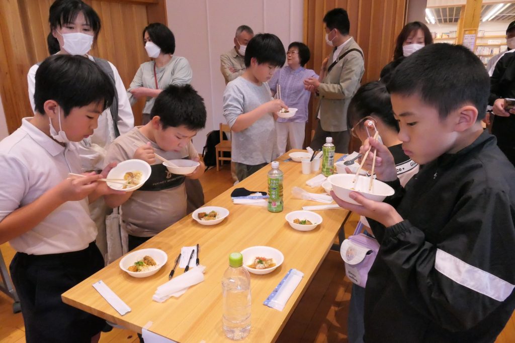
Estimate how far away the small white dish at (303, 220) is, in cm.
160.3
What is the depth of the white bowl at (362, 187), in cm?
127.4
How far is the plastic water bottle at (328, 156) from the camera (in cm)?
216.4
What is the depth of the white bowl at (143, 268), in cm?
126.6
